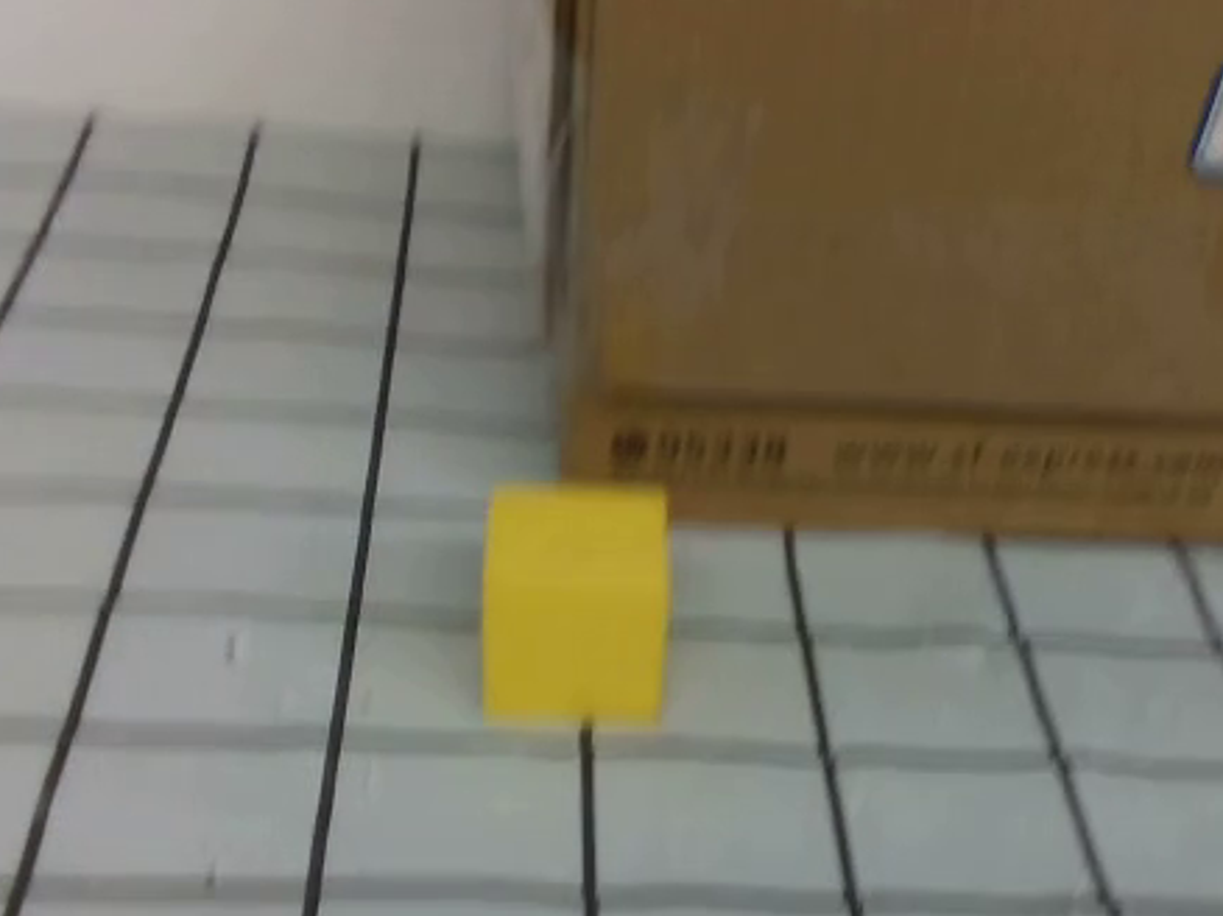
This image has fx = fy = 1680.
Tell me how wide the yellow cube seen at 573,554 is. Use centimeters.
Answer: 3.7
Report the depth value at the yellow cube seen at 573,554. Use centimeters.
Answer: 34.6
